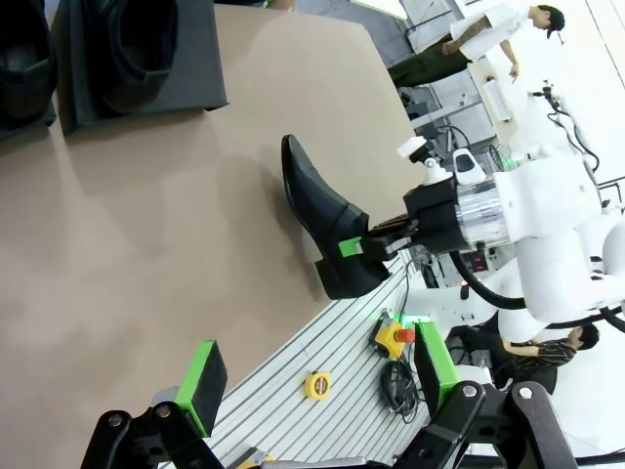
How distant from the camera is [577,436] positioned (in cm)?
202.8

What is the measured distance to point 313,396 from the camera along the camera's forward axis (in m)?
0.693

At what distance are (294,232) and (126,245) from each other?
27.8 centimetres

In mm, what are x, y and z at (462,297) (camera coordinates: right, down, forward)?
(399, 151, 879)

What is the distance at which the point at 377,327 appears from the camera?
0.912 m

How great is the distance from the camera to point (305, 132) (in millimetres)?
653

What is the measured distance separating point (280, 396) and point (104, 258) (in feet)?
1.483

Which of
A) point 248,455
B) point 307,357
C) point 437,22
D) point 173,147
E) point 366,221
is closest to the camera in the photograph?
point 173,147

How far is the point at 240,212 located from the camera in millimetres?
517

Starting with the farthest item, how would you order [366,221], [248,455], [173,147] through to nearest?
[248,455] > [366,221] > [173,147]

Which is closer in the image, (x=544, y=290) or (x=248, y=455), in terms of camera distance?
(x=544, y=290)

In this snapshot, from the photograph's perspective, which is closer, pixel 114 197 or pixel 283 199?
pixel 114 197

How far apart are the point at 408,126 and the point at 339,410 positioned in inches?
31.28

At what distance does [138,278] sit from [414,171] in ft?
2.559

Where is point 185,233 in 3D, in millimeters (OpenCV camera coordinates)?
(-166, -10, 446)

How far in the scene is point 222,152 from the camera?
20.13 inches

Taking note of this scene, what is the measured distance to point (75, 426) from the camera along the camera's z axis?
11.45 inches

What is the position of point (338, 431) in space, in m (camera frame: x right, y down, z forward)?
(0.062, 0.446, 0.750)

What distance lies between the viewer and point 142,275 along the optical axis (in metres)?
0.394

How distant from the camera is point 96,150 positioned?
372 millimetres

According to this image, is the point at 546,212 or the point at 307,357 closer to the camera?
the point at 546,212

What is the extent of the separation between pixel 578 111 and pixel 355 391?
333.8cm

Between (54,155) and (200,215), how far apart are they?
0.698 feet
